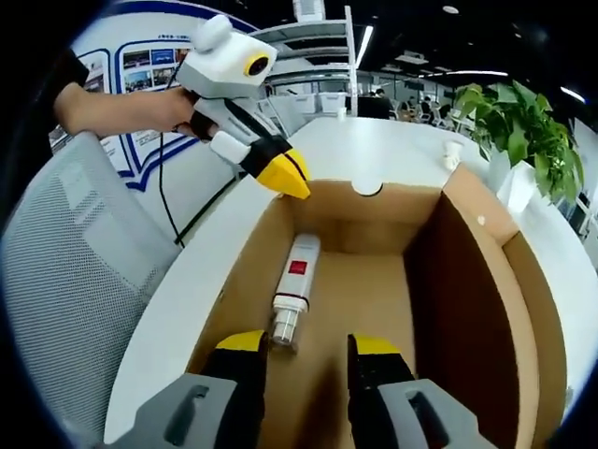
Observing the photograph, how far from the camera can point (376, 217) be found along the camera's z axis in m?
0.183

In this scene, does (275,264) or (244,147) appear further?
(275,264)

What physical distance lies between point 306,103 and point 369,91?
399.1cm

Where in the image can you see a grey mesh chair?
(75, 281)

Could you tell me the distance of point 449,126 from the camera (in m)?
3.577

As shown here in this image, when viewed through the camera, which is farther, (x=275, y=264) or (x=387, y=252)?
(x=387, y=252)

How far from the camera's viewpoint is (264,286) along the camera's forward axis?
0.474ft

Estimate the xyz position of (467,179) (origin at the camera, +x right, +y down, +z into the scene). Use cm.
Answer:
(15.6, -6.1, 13.9)

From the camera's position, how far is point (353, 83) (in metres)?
1.442

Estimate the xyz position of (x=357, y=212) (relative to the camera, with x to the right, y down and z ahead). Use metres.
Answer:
(0.048, -0.027, 0.185)

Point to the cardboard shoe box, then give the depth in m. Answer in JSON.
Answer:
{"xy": [468, 271], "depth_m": 0.102}

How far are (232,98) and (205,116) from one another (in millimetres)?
39

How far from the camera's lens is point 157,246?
231 millimetres

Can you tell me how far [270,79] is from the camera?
1.678 m

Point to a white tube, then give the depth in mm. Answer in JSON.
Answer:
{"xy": [291, 285], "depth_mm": 163}

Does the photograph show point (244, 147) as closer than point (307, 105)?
Yes

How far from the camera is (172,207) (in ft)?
4.475

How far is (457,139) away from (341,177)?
104.2 cm

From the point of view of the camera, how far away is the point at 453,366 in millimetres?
87

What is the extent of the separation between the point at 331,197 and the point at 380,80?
19.973ft
